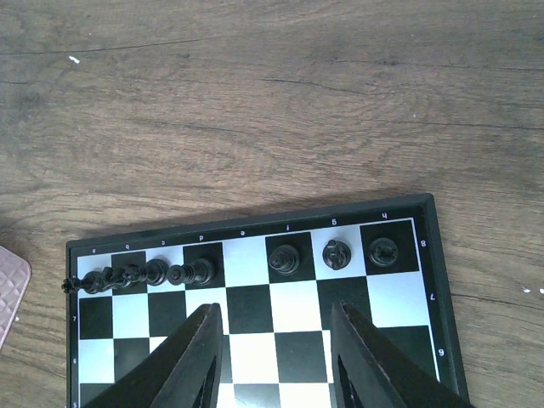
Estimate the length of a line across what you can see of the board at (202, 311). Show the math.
Physical size ~ 27.8 cm
Edges: (67, 320), (450, 296)
Size in the image = sqrt((450 - 67)**2 + (320 - 296)**2) = 384 px
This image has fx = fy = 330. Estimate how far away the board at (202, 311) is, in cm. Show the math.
Depth = focal length * physical size / size in the image = 330 * 27.8 / 384 = 23.9 cm
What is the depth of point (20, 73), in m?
0.335
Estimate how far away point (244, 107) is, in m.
0.264
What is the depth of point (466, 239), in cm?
21.0
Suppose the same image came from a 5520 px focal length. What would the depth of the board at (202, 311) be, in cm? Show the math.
Depth = focal length * physical size / size in the image = 5520 * 27.8 / 384 = 399.6 cm
